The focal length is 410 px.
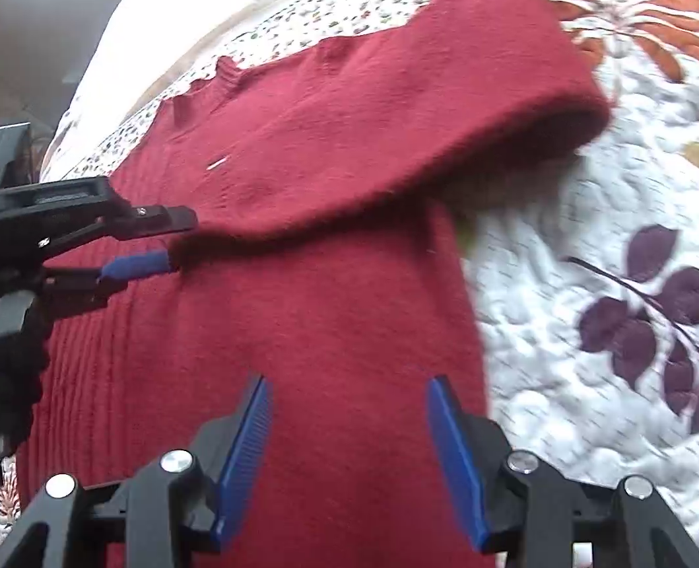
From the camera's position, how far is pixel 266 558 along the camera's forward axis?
6.61 inches

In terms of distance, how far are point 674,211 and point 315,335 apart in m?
0.17

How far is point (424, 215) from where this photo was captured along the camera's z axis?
189 millimetres

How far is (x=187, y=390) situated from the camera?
0.745 feet

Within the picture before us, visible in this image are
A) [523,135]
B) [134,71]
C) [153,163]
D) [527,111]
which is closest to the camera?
[527,111]

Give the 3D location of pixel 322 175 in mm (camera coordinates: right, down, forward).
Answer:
(-16, -64, 231)

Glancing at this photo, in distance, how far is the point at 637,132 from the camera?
14.0 centimetres

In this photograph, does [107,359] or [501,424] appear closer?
[501,424]

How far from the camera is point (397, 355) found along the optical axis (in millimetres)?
172

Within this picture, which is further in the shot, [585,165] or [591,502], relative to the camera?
[585,165]

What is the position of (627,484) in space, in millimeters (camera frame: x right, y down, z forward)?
(59, 42, 63)

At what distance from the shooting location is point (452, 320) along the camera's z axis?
0.540 ft

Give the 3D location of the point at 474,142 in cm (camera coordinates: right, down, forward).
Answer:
(5.3, -6.0, 15.8)

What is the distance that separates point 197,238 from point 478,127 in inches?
7.54

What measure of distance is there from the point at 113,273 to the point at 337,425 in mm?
183

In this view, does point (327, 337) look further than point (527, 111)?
Yes

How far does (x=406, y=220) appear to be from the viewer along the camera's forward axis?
0.20 meters

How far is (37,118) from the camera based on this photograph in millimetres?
1893

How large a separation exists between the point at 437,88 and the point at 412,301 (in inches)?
4.34

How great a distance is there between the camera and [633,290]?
0.12 m

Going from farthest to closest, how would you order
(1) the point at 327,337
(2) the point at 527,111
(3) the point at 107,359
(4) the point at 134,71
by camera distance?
(4) the point at 134,71 → (3) the point at 107,359 → (1) the point at 327,337 → (2) the point at 527,111

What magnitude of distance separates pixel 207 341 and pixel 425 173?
0.512 ft

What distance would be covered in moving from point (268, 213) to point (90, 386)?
0.22 m
